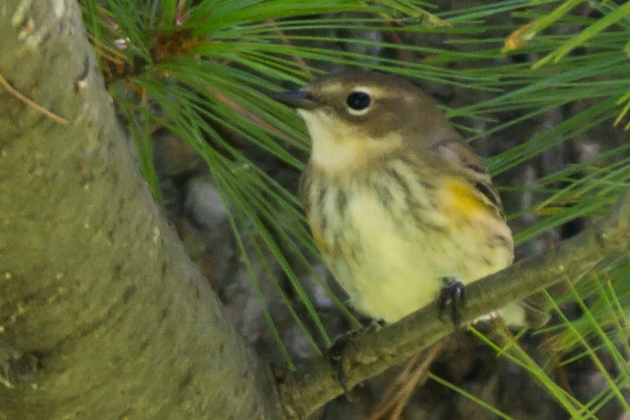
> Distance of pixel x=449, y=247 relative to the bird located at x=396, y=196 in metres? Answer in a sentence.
From the bird located at x=396, y=196 to pixel x=449, y=247 it is 0.020m.
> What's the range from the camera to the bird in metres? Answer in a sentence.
In camera coordinates, the bird has a depth of 0.365m.
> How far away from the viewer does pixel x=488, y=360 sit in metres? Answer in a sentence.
Looking through the camera, pixel x=488, y=360 is about 0.476m away.
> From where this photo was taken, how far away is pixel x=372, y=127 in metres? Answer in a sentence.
The camera sees pixel x=372, y=127 at a depth of 0.389m.
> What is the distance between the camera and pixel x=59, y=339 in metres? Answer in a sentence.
Judging by eye, pixel x=59, y=339 is 0.285m from the camera.
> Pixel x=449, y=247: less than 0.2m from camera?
Nope
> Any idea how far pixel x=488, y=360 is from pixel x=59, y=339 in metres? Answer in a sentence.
Between pixel x=488, y=360 and pixel x=59, y=339, the distance is 0.226m.
